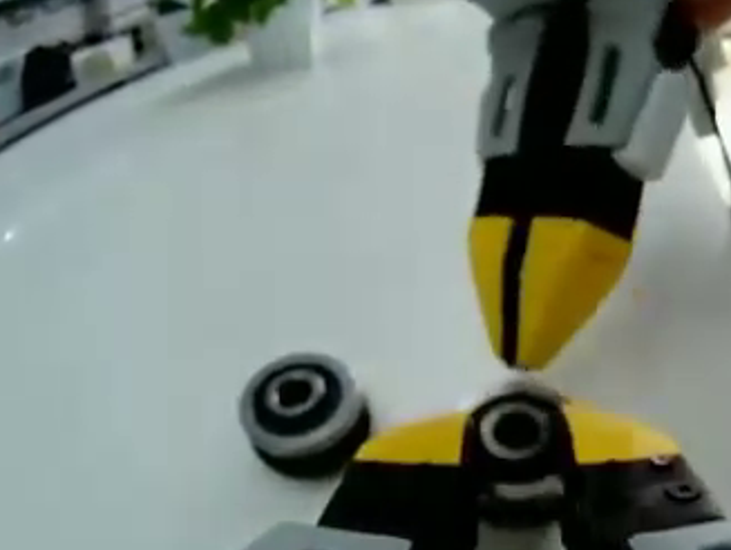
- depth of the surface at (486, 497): 11.6 cm.
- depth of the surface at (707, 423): 12.0 cm.
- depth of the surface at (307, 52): 75.0 cm.
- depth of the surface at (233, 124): 50.7 cm.
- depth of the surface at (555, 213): 12.5 cm.
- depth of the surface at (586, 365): 15.7 cm.
